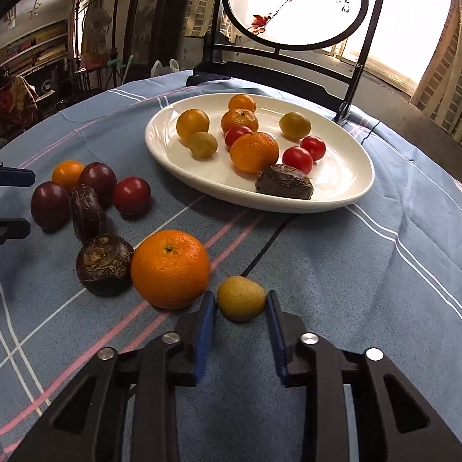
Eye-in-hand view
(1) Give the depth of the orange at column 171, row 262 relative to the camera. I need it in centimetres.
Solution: Depth: 10.2 centimetres.
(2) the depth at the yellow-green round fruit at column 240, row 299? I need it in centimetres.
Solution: About 11.2 centimetres from the camera.
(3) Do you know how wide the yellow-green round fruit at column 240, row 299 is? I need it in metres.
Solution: Maybe 0.027 metres.
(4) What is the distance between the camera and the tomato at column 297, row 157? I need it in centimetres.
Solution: I'd estimate 18.9 centimetres.
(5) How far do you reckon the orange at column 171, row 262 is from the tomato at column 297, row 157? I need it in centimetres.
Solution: roughly 15.1 centimetres
